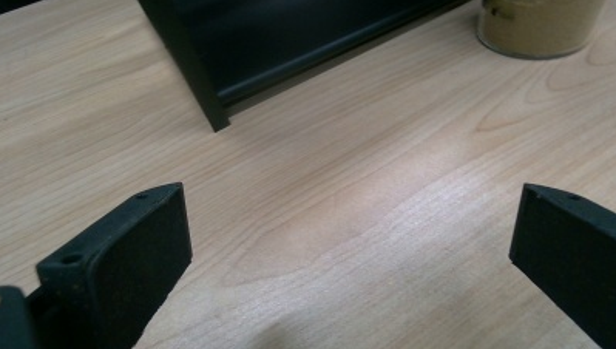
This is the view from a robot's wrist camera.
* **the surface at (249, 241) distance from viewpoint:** 13.8 cm
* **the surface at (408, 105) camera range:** 17.6 cm
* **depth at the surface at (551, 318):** 10.3 cm
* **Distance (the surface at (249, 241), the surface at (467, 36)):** 18.3 cm
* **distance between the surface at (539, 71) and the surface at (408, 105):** 7.4 cm
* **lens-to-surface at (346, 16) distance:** 23.1 cm
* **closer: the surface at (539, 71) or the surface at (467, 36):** the surface at (539, 71)
